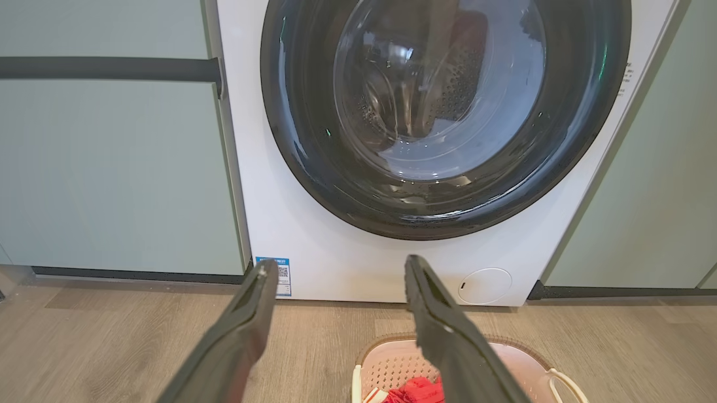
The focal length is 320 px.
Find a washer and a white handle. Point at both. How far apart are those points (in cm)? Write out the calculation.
Washer: pixel (428, 110), depth ≈ 49.7 cm
White handle: pixel (556, 373), depth ≈ 44.4 cm
Offset across the image ≈ 42.4 cm
Depth offset = 49.7 - 44.4 = 5.3 cm
Straight-line distance = sqrt(offset across the image^2 + depth offset^2) = sqrt(42.4^2 + 5.3^2) = 42.7 cm
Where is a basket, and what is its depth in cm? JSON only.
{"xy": [393, 364], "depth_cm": 51.8}
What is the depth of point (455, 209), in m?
0.536
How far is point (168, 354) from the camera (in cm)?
61.9
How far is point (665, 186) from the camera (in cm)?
57.0
